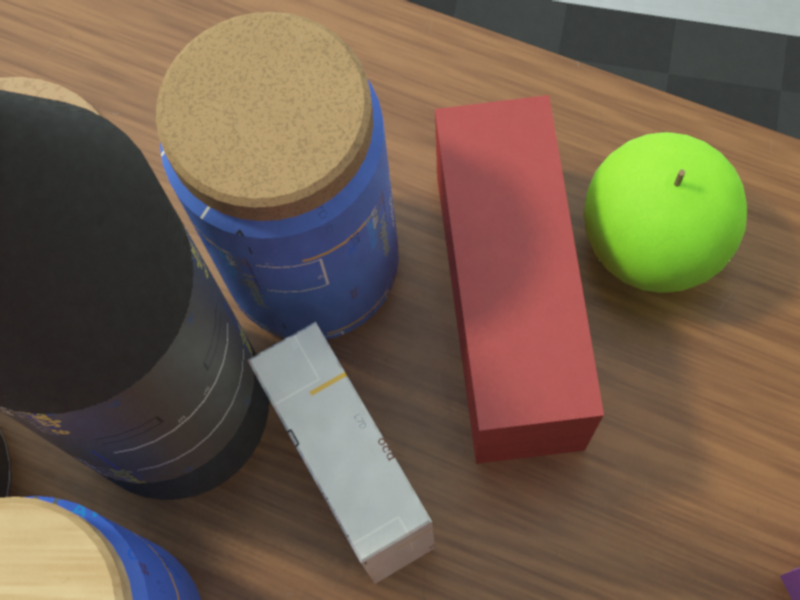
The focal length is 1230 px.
Looking at the block @ <515, 281> and the jar @ <283, 170>, the camera sits closer to the jar.
The image puts pixel <651, 143> at a depth of 0.46 m.
Seen from the camera, pixel <600, 214> lies at a depth of 0.46 m.
Pixel <325, 219> lies at roughly 0.38 m from the camera.
Relative to the camera, the box @ <345, 452> sits at a depth of 0.40 m.
The direct distance between pixel <580, 353> and the block @ <515, 281> works out to 0.03 m.
Going straight from the jar @ <283, 170> to the box @ <345, 452> covers 0.10 m.
